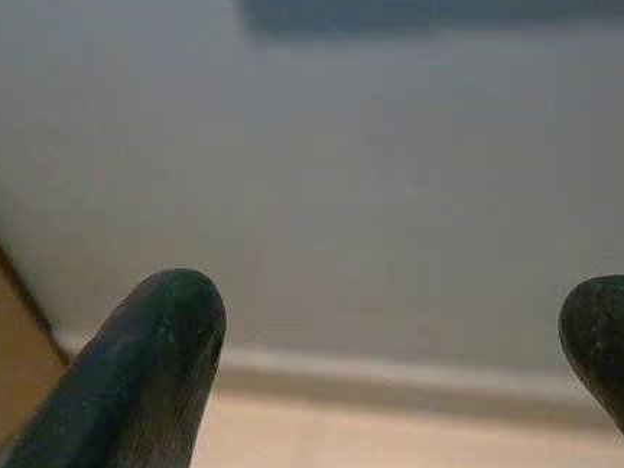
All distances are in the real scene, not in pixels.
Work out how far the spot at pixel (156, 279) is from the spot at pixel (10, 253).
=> approx. 85.8 centimeters
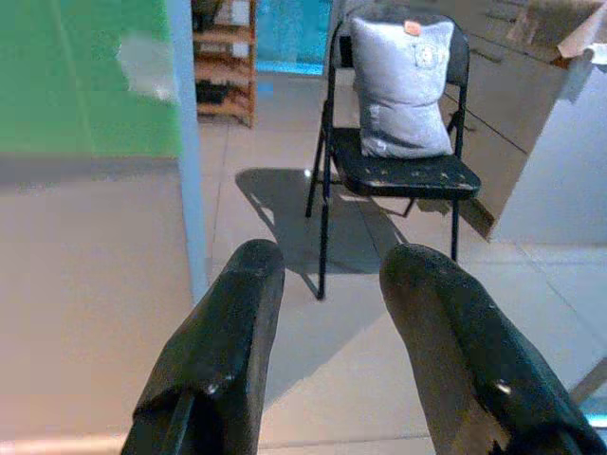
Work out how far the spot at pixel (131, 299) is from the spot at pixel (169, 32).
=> approx. 29.4 centimeters
